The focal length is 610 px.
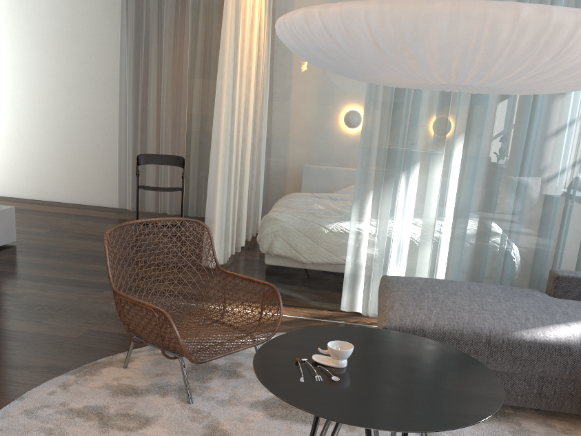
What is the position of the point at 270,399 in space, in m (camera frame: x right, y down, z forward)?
(-0.09, 0.84, 2.76)

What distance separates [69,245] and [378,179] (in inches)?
120

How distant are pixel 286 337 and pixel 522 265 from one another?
6.65ft

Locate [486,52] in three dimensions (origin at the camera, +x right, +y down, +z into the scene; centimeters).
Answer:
(59, -50, 189)

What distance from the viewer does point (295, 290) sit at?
395 centimetres

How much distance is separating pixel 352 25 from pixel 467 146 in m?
1.90

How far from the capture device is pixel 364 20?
6.31 ft

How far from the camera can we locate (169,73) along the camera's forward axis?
689cm

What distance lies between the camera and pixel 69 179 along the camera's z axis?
7581 mm

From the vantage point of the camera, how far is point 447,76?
83.5 inches

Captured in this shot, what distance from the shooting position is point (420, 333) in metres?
2.70

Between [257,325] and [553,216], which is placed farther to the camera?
[553,216]

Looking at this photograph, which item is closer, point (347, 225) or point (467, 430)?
point (467, 430)

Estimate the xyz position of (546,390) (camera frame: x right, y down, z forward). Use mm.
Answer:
(1135, 762, 2650)

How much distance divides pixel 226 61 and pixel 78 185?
443cm

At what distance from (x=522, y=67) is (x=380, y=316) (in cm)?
139

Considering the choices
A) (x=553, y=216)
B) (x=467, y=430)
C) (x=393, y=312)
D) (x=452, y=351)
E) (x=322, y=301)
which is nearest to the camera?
(x=452, y=351)

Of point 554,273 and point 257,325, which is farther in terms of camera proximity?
point 554,273

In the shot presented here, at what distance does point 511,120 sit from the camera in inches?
142

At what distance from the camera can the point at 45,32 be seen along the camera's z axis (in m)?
7.34

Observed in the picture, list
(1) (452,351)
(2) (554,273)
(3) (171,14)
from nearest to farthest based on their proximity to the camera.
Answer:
(1) (452,351) → (2) (554,273) → (3) (171,14)

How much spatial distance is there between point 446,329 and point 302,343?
2.65ft

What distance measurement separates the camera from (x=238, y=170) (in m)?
3.88
